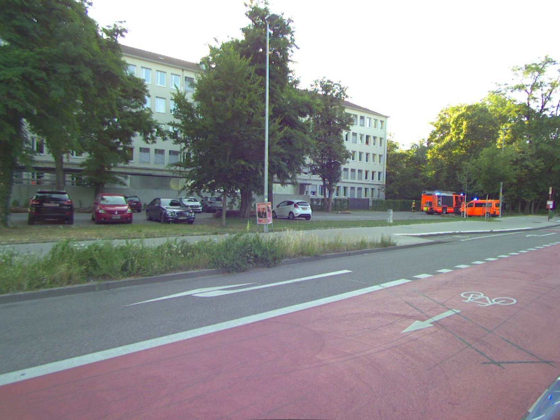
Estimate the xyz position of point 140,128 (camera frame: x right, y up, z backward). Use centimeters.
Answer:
(-1311, 735, -3300)

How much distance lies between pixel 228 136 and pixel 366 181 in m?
51.2

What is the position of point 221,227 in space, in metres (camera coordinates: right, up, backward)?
(-2.78, -0.81, -16.71)

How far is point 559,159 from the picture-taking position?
43868mm

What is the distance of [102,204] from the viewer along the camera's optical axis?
61.1 ft

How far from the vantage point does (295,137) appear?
73.5ft

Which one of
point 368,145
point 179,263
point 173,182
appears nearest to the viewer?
point 179,263

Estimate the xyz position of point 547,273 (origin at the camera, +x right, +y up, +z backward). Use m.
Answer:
(5.96, -1.36, -7.57)

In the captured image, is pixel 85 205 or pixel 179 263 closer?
pixel 179 263

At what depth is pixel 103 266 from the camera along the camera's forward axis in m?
6.72

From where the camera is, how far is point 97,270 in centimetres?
677

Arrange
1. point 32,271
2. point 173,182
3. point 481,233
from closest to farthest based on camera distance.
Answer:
point 32,271, point 481,233, point 173,182

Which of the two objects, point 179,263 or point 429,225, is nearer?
point 179,263

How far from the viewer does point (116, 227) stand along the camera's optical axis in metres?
15.4

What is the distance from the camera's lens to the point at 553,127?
44140 mm

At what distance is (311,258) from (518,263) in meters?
5.47

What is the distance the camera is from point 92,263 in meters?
7.01

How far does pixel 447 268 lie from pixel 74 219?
19.6 metres

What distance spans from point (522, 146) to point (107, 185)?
4940cm

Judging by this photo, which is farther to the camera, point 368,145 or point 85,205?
point 368,145

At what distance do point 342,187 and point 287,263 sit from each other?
177ft

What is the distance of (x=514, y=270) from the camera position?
8.00 metres

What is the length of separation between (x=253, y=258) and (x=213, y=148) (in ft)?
37.5
